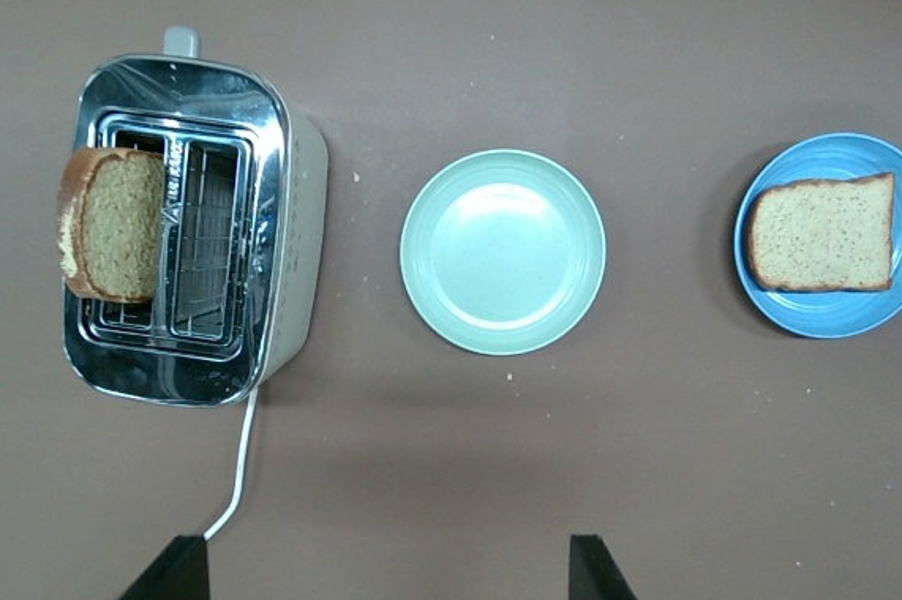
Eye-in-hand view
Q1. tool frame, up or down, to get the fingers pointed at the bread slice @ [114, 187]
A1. The gripper should go up.

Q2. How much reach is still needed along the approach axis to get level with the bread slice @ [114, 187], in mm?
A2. 251 millimetres in the pointing direction.

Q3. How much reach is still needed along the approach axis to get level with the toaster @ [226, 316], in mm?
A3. 282 millimetres in the pointing direction.

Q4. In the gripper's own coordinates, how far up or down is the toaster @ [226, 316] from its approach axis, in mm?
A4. You'd move 38 millimetres up.

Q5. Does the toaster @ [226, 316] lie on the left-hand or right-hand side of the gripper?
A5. Easy: left.

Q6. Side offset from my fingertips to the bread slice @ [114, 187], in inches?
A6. 7.9 inches left, approximately.

